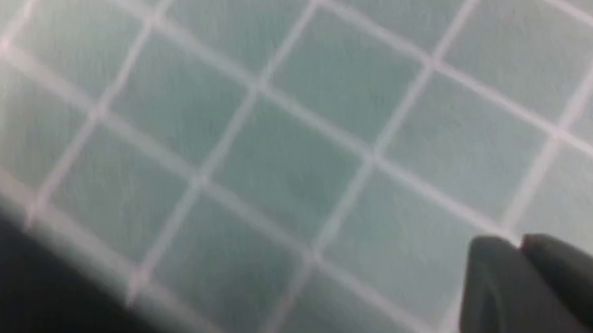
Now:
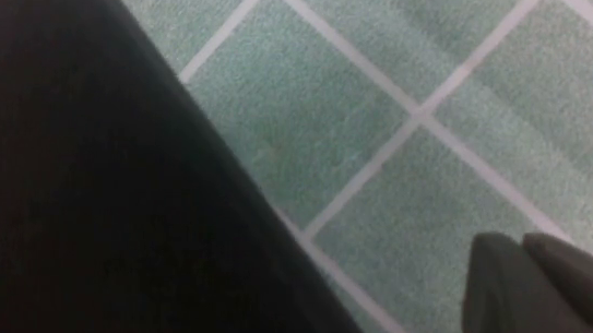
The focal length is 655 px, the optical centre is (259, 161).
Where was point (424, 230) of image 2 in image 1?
[328, 329]
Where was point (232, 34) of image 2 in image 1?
[181, 219]
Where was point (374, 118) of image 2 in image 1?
[283, 259]
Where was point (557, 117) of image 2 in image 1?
[395, 240]
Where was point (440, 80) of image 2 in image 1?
[320, 228]
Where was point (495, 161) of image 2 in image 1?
[363, 274]
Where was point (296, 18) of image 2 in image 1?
[221, 202]
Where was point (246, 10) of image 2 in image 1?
[188, 202]
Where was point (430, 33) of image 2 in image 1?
[308, 199]
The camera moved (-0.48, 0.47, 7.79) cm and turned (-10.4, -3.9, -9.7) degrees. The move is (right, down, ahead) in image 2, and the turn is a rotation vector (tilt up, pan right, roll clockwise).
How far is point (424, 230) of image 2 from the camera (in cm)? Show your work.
In image 1: (328, 329)
Lens distortion: small
With the camera's turn undone = (328, 329) rotated by (10.4, 3.9, 9.7) degrees = (352, 221)
Disparity in x = 352 - 424 = -72 px
Pixels from centre = 352 - 259 = 93 px
Depth = (focal length * move right - pixels from centre * move ahead) / disparity = (655 * (-0.48) - 93 * 7.79) / (-72) = (-314.4 - 724.47) / (-72) = -1038.87 / (-72) = 14.4 cm
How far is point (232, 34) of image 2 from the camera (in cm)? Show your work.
In image 1: (181, 219)
Lens distortion: small
With the camera's turn undone = (181, 219) rotated by (10.4, 3.9, 9.7) degrees = (227, 90)
Disparity in y = 90 - 34 = 56 px
Pixels from centre = 90 - 161 = -71 px
Depth = (focal length * move down - pixels from centre * move ahead) / disparity = (655 * 0.47 - (-71) * 7.79) / 56 = (307.85 - (-553.09)) / 56 = 860.94 / 56 = 15.4 cm
